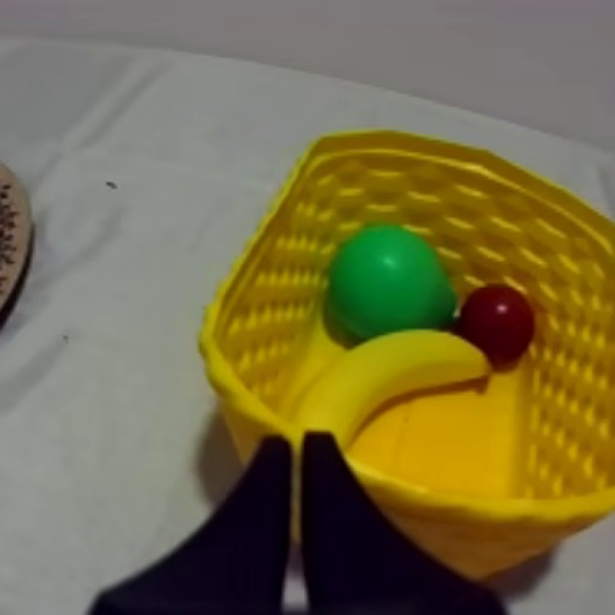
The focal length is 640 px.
Q: What would you say the width of the small red fruit @ 493,326 is?
A: 4.6 centimetres
Q: How broad is the green fruit @ 390,291?
A: 6.6 centimetres
Q: Depth to the banana, please.
A: 33.3 centimetres
